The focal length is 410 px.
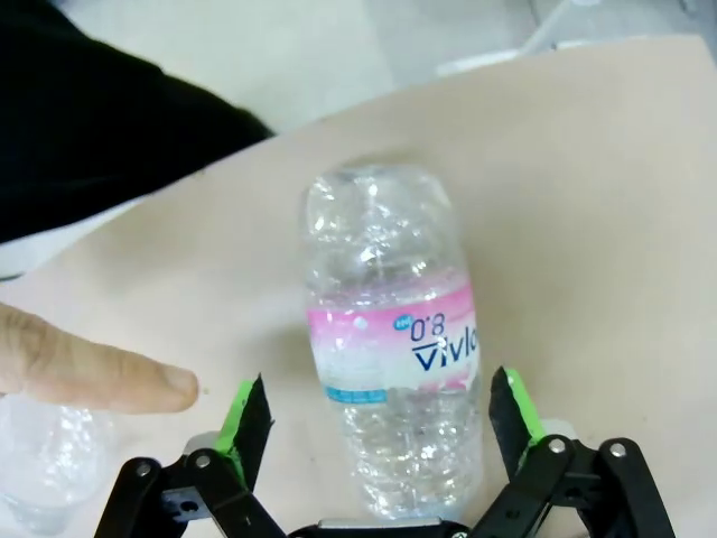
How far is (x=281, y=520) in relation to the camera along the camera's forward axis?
0.630ft

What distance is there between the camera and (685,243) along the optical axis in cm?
14.3

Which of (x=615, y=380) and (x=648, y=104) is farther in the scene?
(x=615, y=380)

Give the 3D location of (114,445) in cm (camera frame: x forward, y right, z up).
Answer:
(19.6, -14.0, -9.7)

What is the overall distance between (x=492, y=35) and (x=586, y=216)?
3.173ft

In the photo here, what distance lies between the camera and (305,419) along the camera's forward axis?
0.580 feet

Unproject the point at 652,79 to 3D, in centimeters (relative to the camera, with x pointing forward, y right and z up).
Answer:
(13.0, 13.0, 8.7)

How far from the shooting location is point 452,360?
12.2cm

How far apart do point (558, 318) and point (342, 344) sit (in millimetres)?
95

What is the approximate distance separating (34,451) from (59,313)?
132mm

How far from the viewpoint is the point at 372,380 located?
0.123 metres

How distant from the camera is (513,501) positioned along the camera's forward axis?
0.074 m

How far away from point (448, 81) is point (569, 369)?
13.0cm

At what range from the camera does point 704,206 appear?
138mm

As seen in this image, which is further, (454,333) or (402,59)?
(402,59)

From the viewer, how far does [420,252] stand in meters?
0.126

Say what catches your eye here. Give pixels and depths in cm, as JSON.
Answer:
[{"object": "small bottle", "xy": [393, 358], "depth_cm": 11.9}]

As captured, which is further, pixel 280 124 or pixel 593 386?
pixel 280 124
